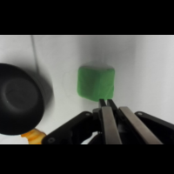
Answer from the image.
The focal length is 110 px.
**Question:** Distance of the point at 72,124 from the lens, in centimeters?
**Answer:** It's roughly 9.4 centimeters from the lens.

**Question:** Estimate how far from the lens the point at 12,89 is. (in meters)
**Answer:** The depth is 0.288 meters.

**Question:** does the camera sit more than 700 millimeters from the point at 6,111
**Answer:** no

